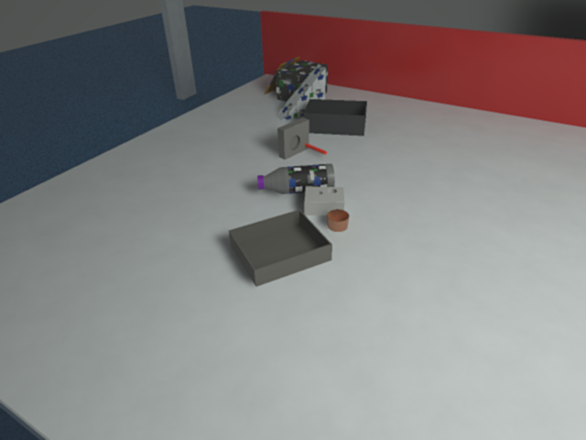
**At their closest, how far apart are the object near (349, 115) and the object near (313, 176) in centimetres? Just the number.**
25.1

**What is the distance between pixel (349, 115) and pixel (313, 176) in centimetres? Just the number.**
31.8

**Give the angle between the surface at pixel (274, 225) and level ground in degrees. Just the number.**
90

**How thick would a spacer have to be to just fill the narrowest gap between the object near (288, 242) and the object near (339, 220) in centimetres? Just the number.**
4.0

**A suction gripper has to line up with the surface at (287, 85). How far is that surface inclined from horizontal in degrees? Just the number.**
90

